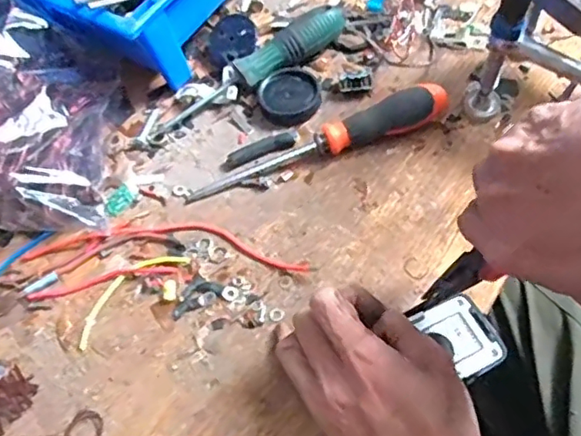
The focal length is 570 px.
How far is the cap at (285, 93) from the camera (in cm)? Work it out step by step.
Edge pixels: (256, 96), (321, 96)
Real size parallel to the image plane ≈ 5.6 cm
Size in pixels = 321 - 256 = 65 px
Depth = focal length * real size / size in pixels = 570 * 5.6 / 65 = 49.1 cm
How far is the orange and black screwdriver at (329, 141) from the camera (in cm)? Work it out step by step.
Edge pixels: (189, 202), (444, 89)
Real size parallel to the image plane ≈ 22.1 cm
Size in pixels = sqrt((444 - 189)^2 + (202 - 89)^2) = 279 px
Depth = focal length * real size / size in pixels = 570 * 22.1 / 279 = 45.2 cm
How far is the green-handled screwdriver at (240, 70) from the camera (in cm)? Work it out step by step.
Edge pixels: (150, 139), (342, 11)
Real size parallel to the image plane ≈ 19.8 cm
Size in pixels = sqrt((342 - 150)^2 + (139 - 11)^2) = 231 px
Depth = focal length * real size / size in pixels = 570 * 19.8 / 231 = 48.9 cm
